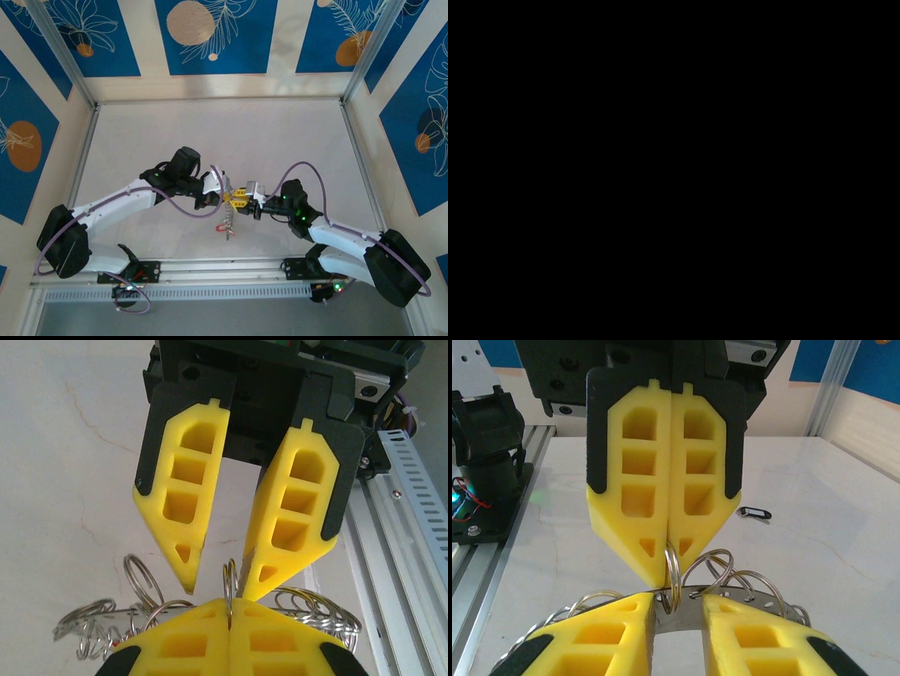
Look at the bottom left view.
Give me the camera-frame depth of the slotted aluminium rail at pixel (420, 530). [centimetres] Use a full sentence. In camera coordinates, the slotted aluminium rail at pixel (420, 530) has a depth of 31 centimetres.
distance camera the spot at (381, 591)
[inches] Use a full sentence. The camera is separated from the spot at (381, 591) by 11 inches.
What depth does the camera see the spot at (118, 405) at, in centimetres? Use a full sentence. The camera sees the spot at (118, 405) at a depth of 38 centimetres.
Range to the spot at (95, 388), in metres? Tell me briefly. The depth of the spot at (95, 388) is 0.39 metres.
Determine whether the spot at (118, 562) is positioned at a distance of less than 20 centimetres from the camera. No.
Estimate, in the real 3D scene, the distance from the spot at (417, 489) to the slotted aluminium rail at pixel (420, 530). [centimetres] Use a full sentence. Between the spot at (417, 489) and the slotted aluminium rail at pixel (420, 530), the distance is 6 centimetres.
